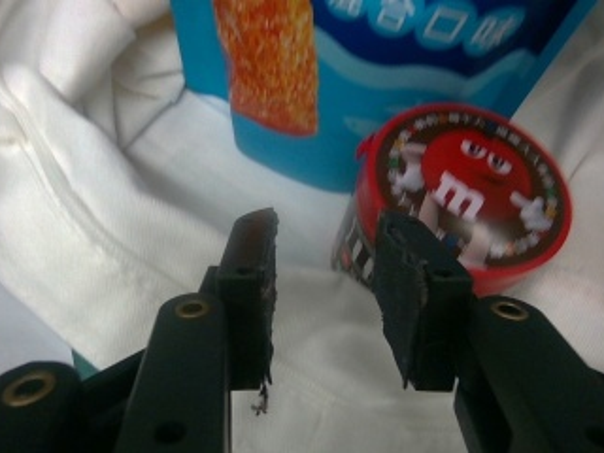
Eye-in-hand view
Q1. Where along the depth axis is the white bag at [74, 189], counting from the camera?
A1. The camera is 13.2 cm from the white bag at [74, 189].

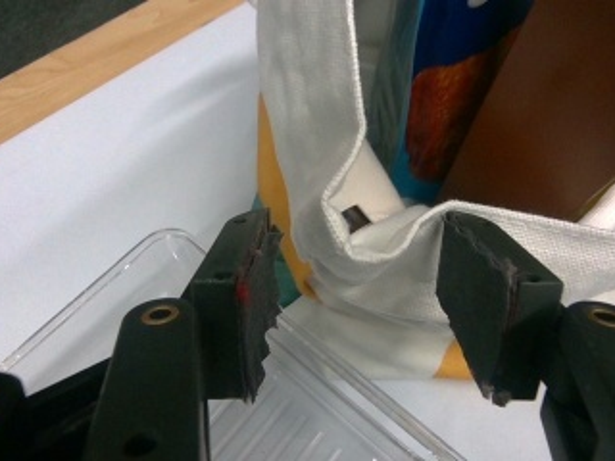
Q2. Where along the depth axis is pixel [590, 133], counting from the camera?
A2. The camera is 12.9 cm from pixel [590, 133].

